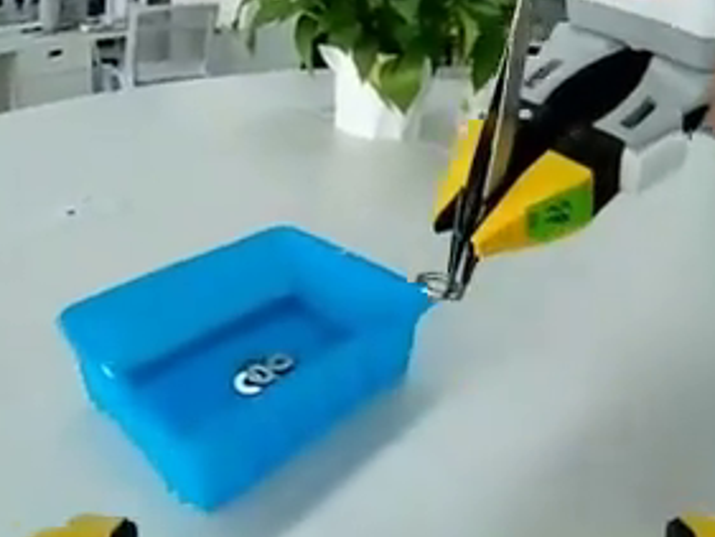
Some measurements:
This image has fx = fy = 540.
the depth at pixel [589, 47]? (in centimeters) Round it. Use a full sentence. Measured from the camera, pixel [589, 47] is 22 cm away.
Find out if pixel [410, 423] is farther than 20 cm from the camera yes
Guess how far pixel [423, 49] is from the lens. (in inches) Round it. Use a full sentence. Pixel [423, 49] is at a depth of 25 in.
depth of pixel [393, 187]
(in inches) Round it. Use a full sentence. The depth of pixel [393, 187] is 23 in.
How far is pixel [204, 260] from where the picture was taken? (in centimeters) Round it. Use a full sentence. Pixel [204, 260] appears at a camera distance of 31 cm.
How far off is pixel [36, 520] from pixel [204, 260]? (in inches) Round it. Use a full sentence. The Euclidean distance from pixel [204, 260] to pixel [36, 520] measures 7 in.
